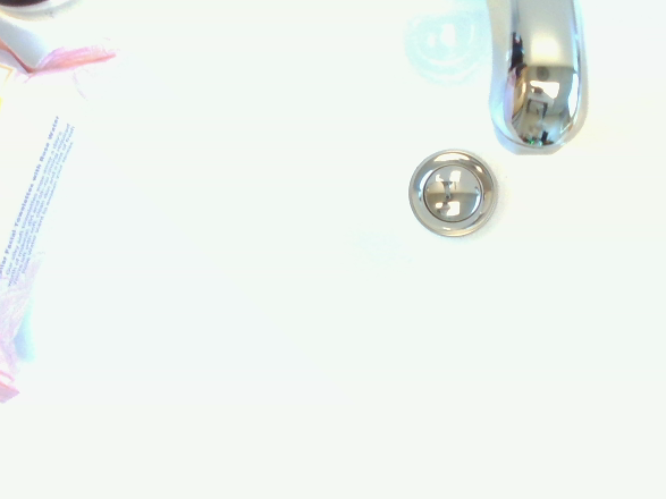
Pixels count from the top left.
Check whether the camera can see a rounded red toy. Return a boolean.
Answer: false
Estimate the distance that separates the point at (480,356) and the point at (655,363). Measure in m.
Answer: 0.100 meters
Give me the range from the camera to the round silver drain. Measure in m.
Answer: 0.408 meters
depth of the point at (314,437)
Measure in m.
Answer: 0.419 meters
